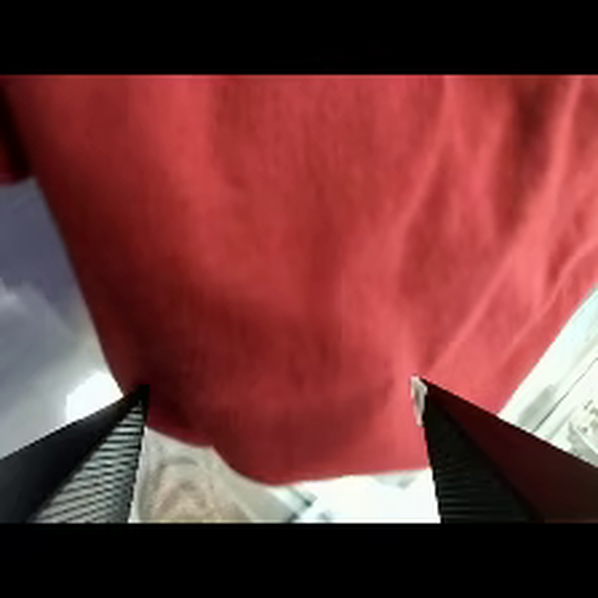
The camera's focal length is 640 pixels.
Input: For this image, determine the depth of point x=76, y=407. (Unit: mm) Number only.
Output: 173
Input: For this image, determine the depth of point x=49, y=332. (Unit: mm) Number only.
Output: 159
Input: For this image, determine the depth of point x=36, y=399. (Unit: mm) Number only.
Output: 164
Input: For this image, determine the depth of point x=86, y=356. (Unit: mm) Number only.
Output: 169
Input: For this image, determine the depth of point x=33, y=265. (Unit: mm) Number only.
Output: 150
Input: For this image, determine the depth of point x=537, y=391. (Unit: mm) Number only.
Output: 418
